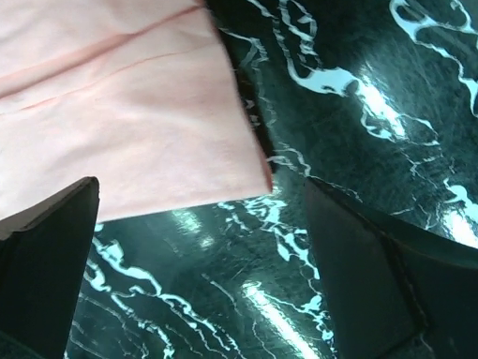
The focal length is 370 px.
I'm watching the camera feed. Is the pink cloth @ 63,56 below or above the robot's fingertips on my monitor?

above

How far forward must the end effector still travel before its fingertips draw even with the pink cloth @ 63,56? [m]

0.101 m

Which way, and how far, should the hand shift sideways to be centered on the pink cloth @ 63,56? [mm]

left: 83 mm

